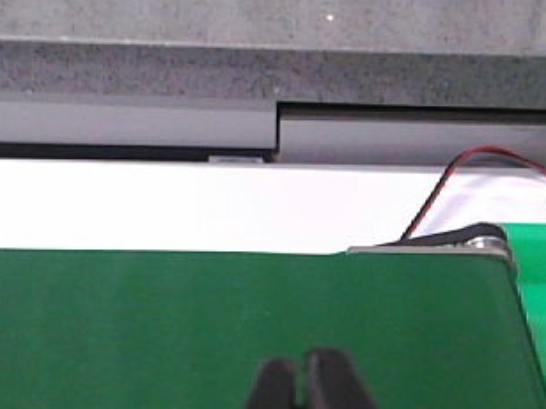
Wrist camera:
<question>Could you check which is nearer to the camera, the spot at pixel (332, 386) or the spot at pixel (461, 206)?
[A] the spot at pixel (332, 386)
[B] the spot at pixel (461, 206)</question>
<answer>[A]</answer>
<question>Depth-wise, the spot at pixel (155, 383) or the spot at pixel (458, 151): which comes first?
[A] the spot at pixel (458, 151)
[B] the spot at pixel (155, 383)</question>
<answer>[B]</answer>
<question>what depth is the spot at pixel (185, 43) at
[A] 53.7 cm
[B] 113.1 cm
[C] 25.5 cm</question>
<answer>[A]</answer>
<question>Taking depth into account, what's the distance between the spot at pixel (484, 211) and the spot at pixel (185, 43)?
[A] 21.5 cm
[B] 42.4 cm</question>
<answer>[A]</answer>
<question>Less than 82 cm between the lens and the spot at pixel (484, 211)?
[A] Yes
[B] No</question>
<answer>[A]</answer>
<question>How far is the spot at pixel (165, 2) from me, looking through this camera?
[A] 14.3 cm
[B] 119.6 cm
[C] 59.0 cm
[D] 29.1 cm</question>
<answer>[C]</answer>
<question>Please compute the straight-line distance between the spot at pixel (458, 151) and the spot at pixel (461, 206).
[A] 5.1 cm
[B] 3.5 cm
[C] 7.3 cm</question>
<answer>[A]</answer>
